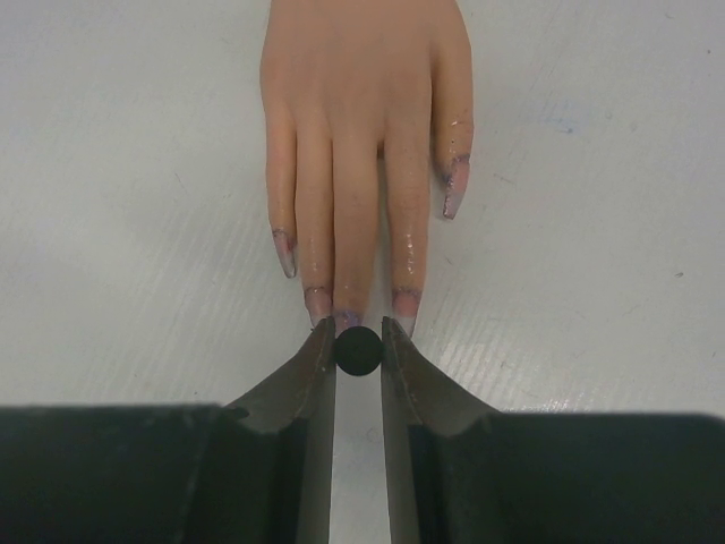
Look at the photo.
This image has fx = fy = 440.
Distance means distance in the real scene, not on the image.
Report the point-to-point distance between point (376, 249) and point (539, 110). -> Around 9.6 centimetres.
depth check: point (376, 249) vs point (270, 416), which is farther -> It would be point (376, 249).
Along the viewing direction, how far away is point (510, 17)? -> I'd say 19.9 centimetres.
